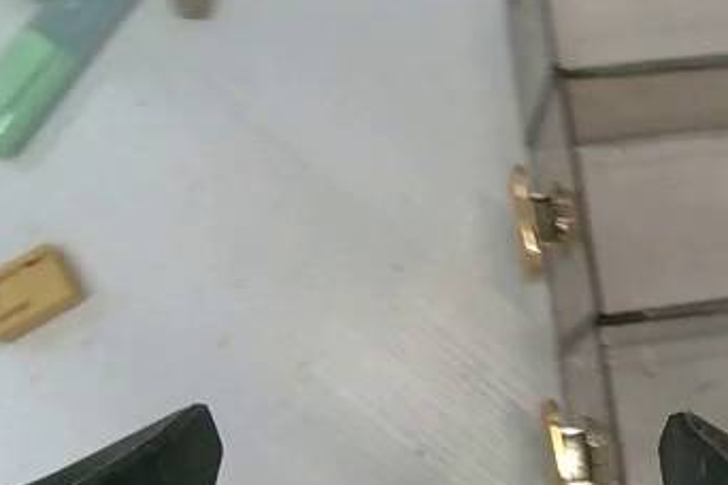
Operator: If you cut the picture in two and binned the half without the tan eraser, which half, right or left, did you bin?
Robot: Right.
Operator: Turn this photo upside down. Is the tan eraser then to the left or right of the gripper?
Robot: Right.
